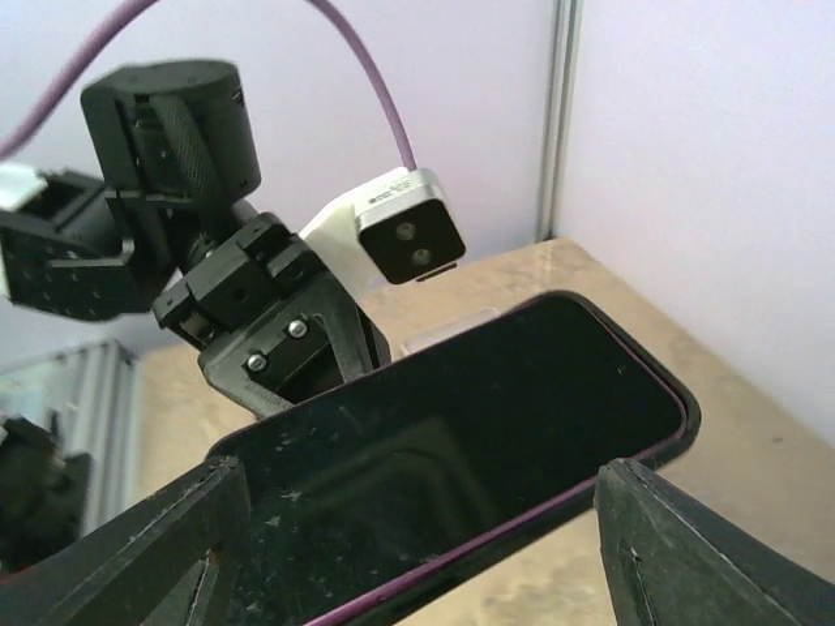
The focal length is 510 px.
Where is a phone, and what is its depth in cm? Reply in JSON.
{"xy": [398, 483], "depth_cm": 15.0}
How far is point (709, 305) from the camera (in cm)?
63.6
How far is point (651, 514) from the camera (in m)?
0.07
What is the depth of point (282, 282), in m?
0.20
